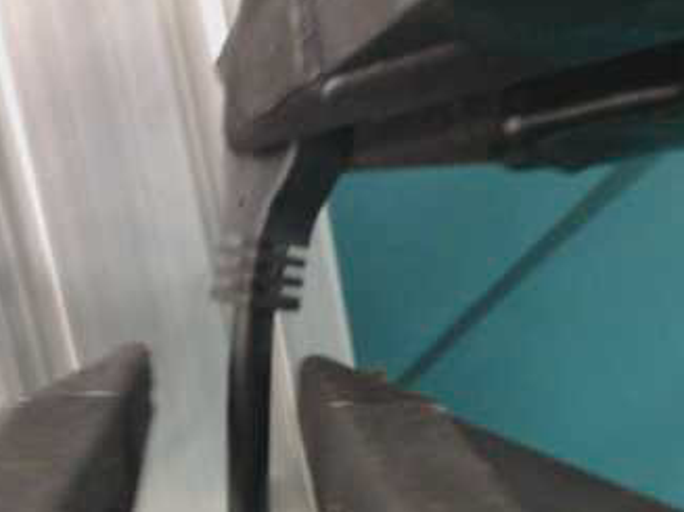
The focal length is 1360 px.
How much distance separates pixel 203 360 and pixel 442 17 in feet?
0.36

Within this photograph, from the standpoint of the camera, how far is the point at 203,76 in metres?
0.20

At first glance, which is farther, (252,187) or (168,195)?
(168,195)

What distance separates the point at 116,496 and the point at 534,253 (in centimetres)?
12.3

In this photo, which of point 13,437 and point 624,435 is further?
point 624,435

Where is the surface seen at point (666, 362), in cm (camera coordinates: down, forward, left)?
(2.0, 25.9, -6.1)

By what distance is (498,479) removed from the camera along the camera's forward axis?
109 mm

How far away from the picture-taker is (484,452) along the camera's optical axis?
11.6 cm

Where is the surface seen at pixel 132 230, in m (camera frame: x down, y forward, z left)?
(-0.004, 0.199, 0.031)

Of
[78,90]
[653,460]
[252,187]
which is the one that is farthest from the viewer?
[653,460]

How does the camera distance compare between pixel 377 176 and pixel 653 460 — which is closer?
pixel 377 176

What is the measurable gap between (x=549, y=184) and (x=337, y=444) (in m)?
0.12

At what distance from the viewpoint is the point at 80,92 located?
19.2 centimetres

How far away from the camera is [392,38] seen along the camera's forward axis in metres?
0.11

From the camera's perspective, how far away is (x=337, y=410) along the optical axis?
0.438ft

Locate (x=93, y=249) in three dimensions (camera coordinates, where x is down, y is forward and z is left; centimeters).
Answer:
(-0.1, 19.7, 3.6)

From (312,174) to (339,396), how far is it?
0.02 metres

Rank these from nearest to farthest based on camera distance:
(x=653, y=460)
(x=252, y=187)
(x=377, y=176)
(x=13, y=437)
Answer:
(x=13, y=437) → (x=252, y=187) → (x=377, y=176) → (x=653, y=460)

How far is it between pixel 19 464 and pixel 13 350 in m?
0.09

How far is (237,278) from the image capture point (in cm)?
15.1

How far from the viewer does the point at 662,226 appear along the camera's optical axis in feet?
0.83

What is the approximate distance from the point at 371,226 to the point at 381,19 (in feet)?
0.41

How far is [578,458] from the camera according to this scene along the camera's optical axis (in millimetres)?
257
